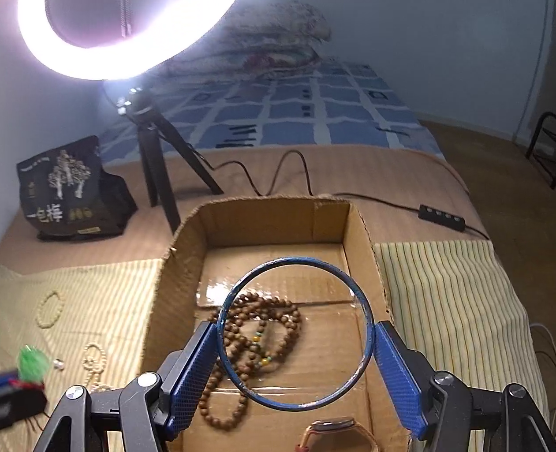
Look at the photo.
The z-distance from the camera to the spot at pixel (454, 98) is 125.0 cm.
Looking through the camera, the black tripod at (160, 181) is about 29.2 cm away.
The depth of the spot at pixel (237, 46) is 83.6 cm.
